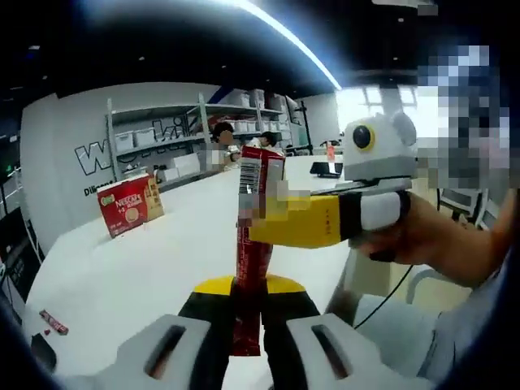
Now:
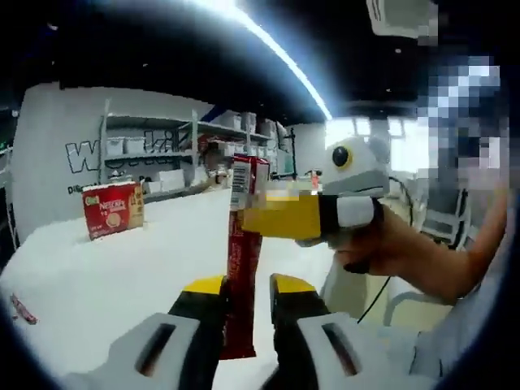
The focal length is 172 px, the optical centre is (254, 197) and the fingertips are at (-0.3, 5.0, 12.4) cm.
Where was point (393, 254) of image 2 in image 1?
[420, 240]
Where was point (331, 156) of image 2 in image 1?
[352, 135]
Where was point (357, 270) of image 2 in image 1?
[382, 259]
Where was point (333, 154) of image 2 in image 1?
[354, 134]
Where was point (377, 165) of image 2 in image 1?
[403, 149]
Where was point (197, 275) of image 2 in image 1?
[209, 273]
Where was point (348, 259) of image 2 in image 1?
[373, 249]
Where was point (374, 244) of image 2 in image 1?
[401, 232]
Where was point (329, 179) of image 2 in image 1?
[350, 160]
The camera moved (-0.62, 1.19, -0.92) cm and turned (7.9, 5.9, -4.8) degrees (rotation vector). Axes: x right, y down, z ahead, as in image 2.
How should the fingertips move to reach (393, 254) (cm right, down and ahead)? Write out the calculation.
In image 1: (420, 240)
Lens distortion: significant, but it mostly cancels in the depth
With the camera's turn undone = (420, 240) rotated by (-7.9, -5.9, 4.8) degrees = (391, 274)
Shift in y = 274 - 254 = 20 px
Pixels from centre = 274 - 197 = 77 px
Depth = (focal length × move down - pixels from centre × move ahead) / shift = (172 × 1.19 - 77 × (-0.92)) / 20 = (204.68 - (-70.84)) / 20 = 275.52 / 20 = 13.8 cm
Right of the camera ≈ 15.7 cm
Down from the camera ≈ 6.5 cm
From the fingertips = (right, down, depth) - fingertips = (15.7, 6.5, 13.8) - (-0.3, 5.0, 12.4) = (16.0, 1.5, 1.4) cm
Between the fingers? no
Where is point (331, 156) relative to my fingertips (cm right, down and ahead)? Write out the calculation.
In image 1: (352, 135)
Lens distortion: too large to triangulate
Depth by eye ≈ 18.1 cm
Right of the camera ≈ 9.0 cm
Down from the camera ≈ -4.8 cm
From the fingertips = (right, down, depth) - fingertips = (9.0, -4.8, 18.1) - (-0.3, 5.0, 12.4) = (9.3, -9.8, 5.7) cm
Between the fingers? no
